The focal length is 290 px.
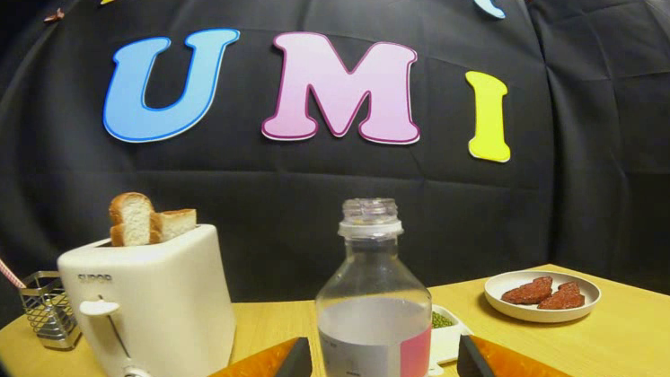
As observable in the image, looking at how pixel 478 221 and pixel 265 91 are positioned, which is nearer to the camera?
pixel 265 91

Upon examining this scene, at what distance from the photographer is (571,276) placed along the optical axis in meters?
0.38

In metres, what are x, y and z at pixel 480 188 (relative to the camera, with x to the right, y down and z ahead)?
(0.372, -0.008, 0.692)

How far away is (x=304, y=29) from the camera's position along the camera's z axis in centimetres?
57.9

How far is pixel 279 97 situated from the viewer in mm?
555

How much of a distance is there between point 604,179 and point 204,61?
46.90 inches

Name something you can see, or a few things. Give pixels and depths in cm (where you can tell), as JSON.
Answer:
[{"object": "small white dish", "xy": [446, 336], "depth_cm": 28.1}, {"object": "bench", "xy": [659, 345]}, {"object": "white toaster", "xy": [152, 304], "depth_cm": 15.9}, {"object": "wire basket", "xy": [48, 309]}]

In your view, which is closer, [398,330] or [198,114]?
[398,330]

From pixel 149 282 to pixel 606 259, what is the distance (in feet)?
3.70

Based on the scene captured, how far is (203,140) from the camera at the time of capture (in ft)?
1.68

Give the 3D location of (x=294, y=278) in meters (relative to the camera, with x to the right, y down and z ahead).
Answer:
(-0.084, 0.196, 0.542)

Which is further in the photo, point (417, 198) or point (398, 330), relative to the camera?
point (417, 198)

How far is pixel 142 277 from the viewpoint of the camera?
0.522ft

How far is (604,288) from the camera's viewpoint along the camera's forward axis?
32.4 centimetres

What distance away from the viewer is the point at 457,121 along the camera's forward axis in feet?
2.23

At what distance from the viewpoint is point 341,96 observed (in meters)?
0.59

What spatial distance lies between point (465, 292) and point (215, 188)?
1.622 ft

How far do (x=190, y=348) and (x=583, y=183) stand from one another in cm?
111.9
